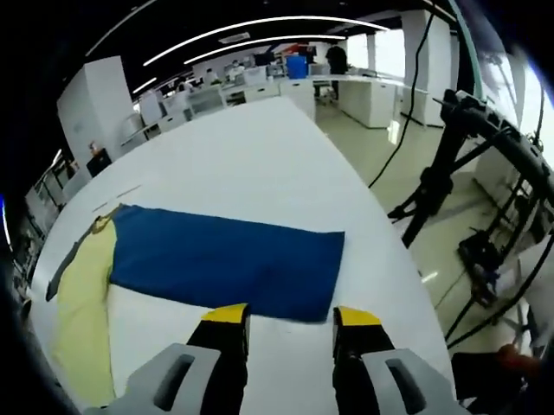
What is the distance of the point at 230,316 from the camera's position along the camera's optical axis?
3.36 inches

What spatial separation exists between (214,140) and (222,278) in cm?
42.7

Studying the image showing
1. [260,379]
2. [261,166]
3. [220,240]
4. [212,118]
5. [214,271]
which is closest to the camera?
[260,379]

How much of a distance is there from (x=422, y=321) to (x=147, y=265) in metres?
0.318

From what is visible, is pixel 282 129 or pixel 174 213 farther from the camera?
pixel 282 129

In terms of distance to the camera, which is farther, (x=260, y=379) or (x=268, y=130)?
(x=268, y=130)

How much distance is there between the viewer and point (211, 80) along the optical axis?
4153 mm

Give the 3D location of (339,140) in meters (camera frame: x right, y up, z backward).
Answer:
(0.657, 1.020, -2.057)

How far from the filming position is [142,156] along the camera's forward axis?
1.867ft

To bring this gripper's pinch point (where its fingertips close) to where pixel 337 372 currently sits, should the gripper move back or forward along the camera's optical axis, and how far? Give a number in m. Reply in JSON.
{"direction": "back", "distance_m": 0.069}

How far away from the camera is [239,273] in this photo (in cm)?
17.2

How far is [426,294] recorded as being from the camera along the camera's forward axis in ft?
0.418

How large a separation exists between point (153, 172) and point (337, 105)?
13.459 ft

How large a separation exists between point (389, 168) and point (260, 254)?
1852 mm

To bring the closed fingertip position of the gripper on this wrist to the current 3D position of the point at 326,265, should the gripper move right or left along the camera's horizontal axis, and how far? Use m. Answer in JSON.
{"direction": "right", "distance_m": 0.025}

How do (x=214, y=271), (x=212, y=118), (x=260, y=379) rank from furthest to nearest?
(x=212, y=118), (x=214, y=271), (x=260, y=379)

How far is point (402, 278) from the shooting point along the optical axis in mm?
144

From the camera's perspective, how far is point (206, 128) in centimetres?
57.4

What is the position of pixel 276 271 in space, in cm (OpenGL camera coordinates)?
(-1.0, -4.6, -16.9)

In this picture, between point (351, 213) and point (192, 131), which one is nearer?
point (351, 213)

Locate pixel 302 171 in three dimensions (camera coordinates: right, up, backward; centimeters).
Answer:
(2.4, 7.9, -27.7)

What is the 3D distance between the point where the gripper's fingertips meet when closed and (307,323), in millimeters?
30

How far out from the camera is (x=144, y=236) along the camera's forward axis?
227 millimetres

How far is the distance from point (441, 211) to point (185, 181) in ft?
5.795

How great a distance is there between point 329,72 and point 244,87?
2285 millimetres

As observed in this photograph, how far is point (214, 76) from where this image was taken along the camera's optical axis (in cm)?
422.8

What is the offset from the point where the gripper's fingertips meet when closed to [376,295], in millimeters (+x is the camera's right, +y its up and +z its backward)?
(69, -10, -13)
